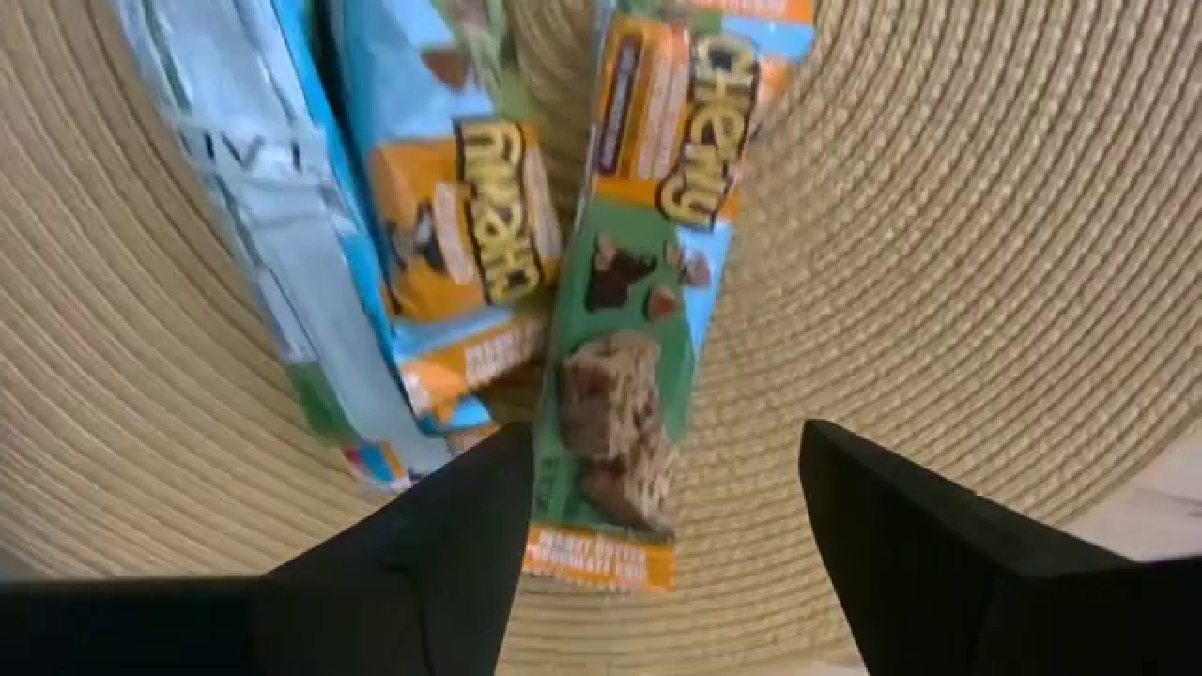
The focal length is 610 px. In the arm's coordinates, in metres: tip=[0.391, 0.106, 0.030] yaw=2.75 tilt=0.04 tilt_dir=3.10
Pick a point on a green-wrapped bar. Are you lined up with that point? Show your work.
Green-wrapped bar: pixel (628, 322)
Spot straight below the gripper: (655, 401)
Gap right in the picture ~ -0.006 m
Gap up in the picture ~ 0.018 m
Picture right, in the arm's axes = (cos(yaw), sin(yaw)) = (cos(2.75), sin(2.75)) = (-0.924, 0.382)
Picture up, in the arm's axes = (-sin(yaw), cos(yaw)) = (-0.382, -0.924)
Move = gap right * picture right + gap up * picture up = -0.006 * (-0.924, 0.382) + 0.018 * (-0.382, -0.924) = (-0.001, -0.019) m
Goal = tip + move = (0.391, 0.106) + (-0.001, -0.019) = (0.390, 0.087) m
Length of the move = sqrt((-0.001)**2 + (-0.019)**2) = 0.019 m
Lined up (within 0.02 m)? 0.019 < 0.02, so yes
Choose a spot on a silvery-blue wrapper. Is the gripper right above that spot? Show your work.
Silvery-blue wrapper: pixel (237, 188)
Spot straight below the gripper: (655, 401)
Gap right in the picture ~ -0.072 m
Gap up in the picture ~ 0.044 m
Picture right, in the arm's axes = (cos(yaw), sin(yaw)) = (cos(2.75), sin(2.75)) = (-0.924, 0.382)
Picture up, in the arm's axes = (-sin(yaw), cos(yaw)) = (-0.382, -0.924)
Move = gap right * picture right + gap up * picture up = -0.072 * (-0.924, 0.382) + 0.044 * (-0.382, -0.924) = (0.050, -0.068) m
Goal = tip + move = (0.391, 0.106) + (0.050, -0.068) = (0.441, 0.038) m
Length of the move = sqrt(0.050**2 + (-0.068)**2) = 0.084 m
Lined up (within 0.02 m)? 0.084 >= 0.02, so no
